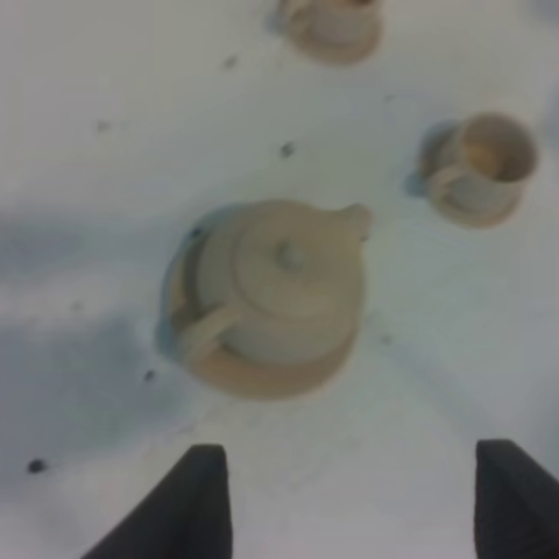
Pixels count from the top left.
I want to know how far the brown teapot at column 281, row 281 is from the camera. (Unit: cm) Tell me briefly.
Looking through the camera, the brown teapot at column 281, row 281 is about 36 centimeters away.
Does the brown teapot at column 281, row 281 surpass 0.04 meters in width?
yes
